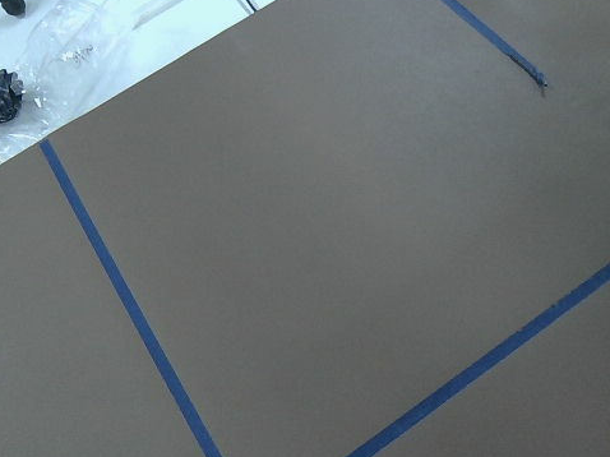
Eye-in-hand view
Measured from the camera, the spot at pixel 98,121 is 56.9 cm away.
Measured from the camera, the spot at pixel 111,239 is 51.3 cm away.
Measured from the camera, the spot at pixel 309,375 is 44.3 cm away.
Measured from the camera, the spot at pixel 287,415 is 43.3 cm away.
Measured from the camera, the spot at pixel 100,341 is 47.4 cm away.
